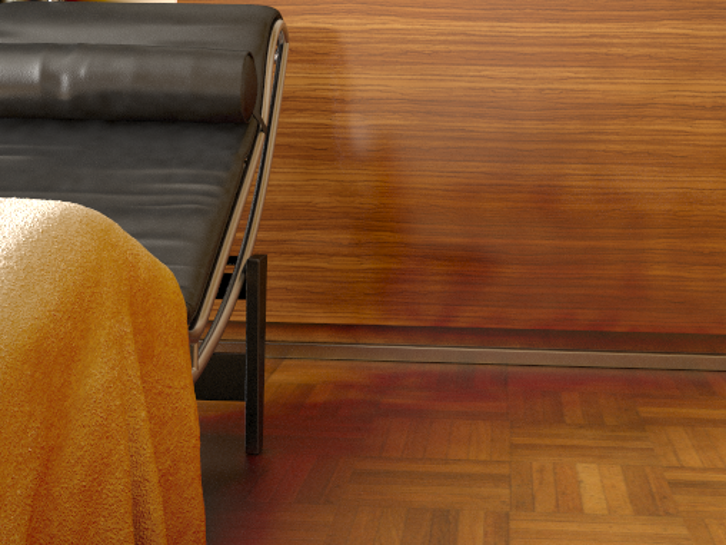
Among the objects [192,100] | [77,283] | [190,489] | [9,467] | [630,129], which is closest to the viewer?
[9,467]

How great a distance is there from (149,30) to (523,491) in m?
1.08

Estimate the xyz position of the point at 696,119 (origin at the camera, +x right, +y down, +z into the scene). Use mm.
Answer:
(766, -346, 2847)

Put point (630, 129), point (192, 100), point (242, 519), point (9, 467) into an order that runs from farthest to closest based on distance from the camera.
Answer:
point (630, 129)
point (192, 100)
point (242, 519)
point (9, 467)

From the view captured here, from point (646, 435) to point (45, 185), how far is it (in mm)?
1179

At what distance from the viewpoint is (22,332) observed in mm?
1154

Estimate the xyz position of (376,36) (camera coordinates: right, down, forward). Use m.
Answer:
(0.03, -0.55, 2.90)

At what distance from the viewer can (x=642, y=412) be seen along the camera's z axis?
256 centimetres

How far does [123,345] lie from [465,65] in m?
1.66

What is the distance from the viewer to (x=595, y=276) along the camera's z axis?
2.93m

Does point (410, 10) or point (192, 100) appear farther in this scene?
point (410, 10)

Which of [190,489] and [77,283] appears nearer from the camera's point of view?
[77,283]

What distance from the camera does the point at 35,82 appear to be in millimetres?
2219

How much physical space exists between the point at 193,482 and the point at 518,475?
691 mm

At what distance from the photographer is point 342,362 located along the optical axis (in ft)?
9.85

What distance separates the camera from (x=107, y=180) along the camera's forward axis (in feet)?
7.10

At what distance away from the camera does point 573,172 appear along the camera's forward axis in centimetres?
290

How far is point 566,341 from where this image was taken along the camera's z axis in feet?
9.78

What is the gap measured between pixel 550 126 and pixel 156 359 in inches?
60.8

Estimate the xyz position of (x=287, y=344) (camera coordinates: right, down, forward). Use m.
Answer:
(-0.17, 0.16, 3.04)

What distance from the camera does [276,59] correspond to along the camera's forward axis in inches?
101

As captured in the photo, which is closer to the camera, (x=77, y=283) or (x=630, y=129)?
(x=77, y=283)

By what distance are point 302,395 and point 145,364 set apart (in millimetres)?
1178
